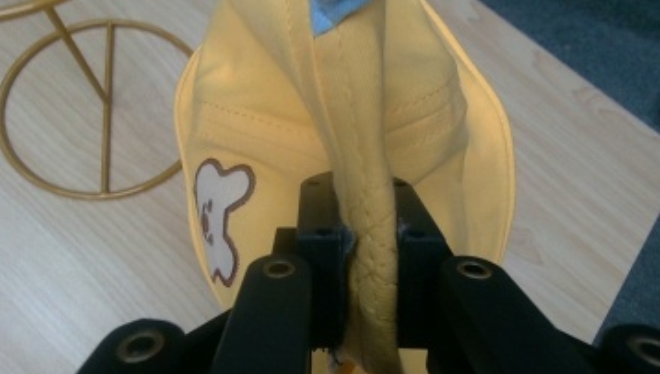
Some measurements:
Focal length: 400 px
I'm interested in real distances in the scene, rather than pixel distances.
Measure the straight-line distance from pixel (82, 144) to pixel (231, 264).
224 mm
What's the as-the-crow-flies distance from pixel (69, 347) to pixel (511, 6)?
1391 mm
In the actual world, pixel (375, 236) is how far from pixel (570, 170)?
343 mm
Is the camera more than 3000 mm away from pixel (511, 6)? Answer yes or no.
No
